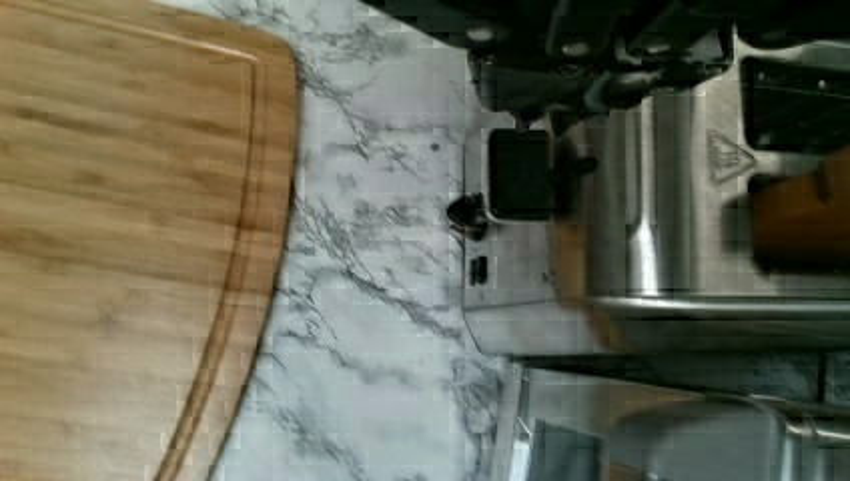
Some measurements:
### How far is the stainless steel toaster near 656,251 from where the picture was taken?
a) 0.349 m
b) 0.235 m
b) 0.235 m

